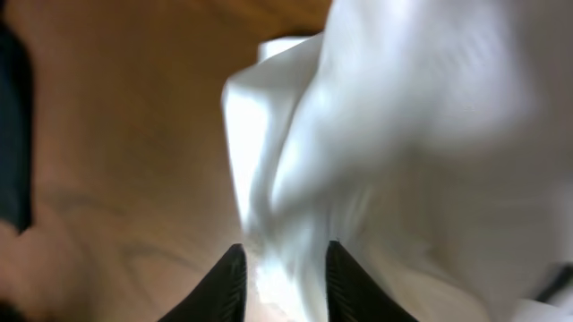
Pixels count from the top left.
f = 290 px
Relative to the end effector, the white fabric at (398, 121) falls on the right.
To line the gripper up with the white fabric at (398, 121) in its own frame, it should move 6.5 centimetres right and 2.3 centimetres up.
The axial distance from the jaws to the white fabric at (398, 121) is 8.8 centimetres.
